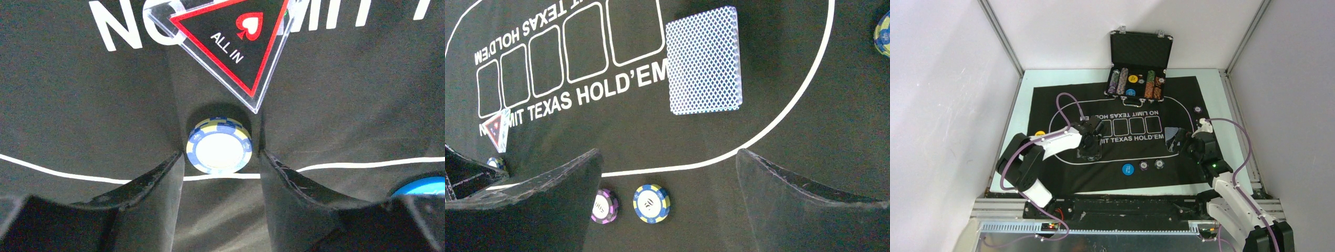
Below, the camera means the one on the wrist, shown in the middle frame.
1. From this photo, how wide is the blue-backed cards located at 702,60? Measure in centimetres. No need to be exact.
Approximately 7 cm.
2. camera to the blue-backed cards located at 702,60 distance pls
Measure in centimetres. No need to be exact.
It's roughly 20 cm from the lens.
